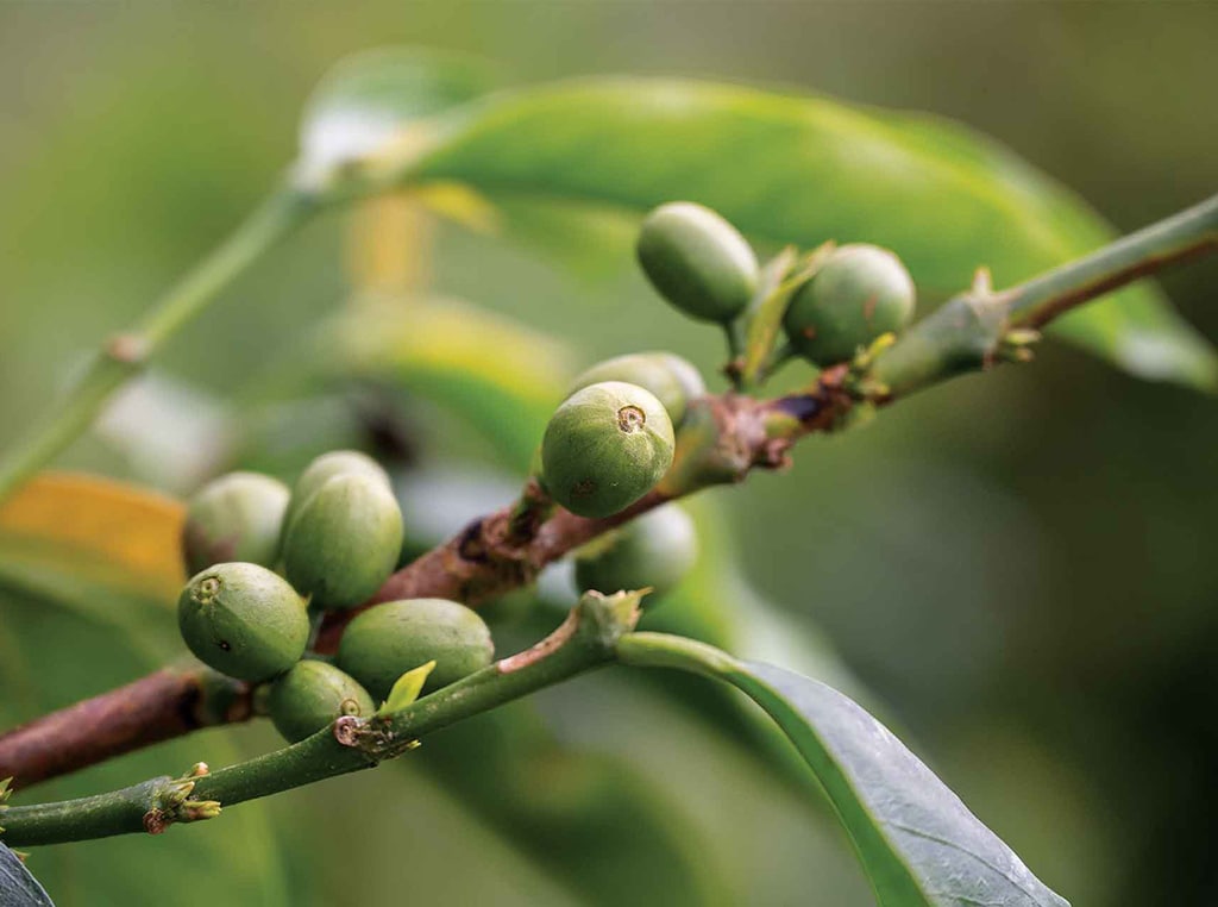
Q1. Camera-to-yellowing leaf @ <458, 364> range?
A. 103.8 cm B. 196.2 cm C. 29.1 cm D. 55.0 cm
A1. C

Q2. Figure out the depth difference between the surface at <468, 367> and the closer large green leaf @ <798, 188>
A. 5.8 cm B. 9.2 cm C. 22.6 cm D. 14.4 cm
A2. A

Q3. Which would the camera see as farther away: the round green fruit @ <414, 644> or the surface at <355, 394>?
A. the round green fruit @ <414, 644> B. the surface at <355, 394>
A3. B

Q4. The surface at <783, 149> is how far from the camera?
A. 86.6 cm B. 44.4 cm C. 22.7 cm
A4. C

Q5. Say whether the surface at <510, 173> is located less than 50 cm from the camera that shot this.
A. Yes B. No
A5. A

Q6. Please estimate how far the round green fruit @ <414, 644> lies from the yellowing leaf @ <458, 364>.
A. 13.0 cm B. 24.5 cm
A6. A

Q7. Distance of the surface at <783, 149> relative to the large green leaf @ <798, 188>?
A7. 0.5 cm

